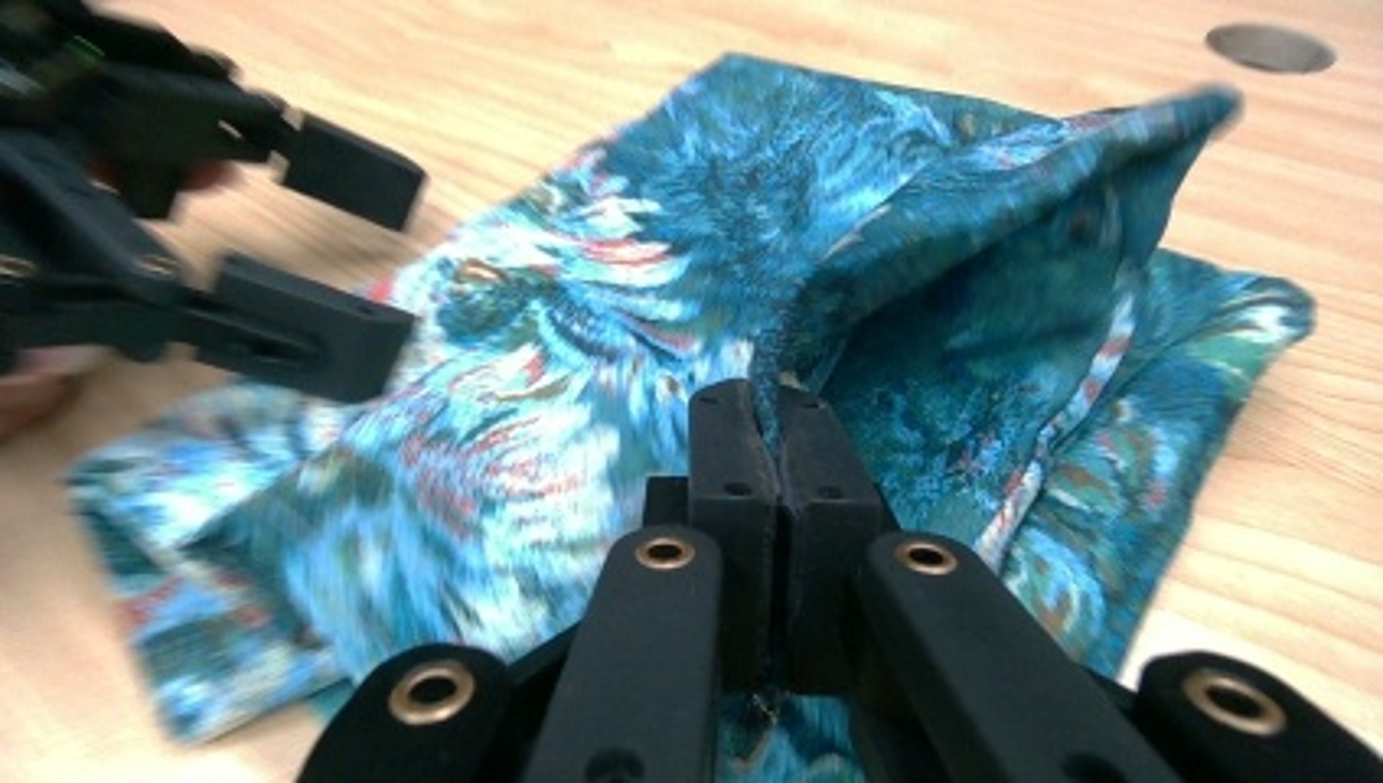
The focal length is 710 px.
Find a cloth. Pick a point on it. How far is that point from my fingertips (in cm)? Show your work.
Where the fingertips would meet: at (746, 433), depth ≈ 11.2 cm
Cloth: at (1025, 318), depth ≈ 17.0 cm
Forward = object depth - fingertip depth = 17.0 - 11.2 = 5.8 cm
Right of the fingertips ≈ 7.2 cm
Down from the fingertips ≈ -2.4 cm
Distance = sqrt(forward^2 + right^2 + down^2) = sqrt(5.8^2 + 7.2^2 + (-2.4)^2) = 9.6 cm
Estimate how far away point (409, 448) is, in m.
0.163
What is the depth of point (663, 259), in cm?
21.2
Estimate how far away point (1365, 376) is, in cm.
19.3
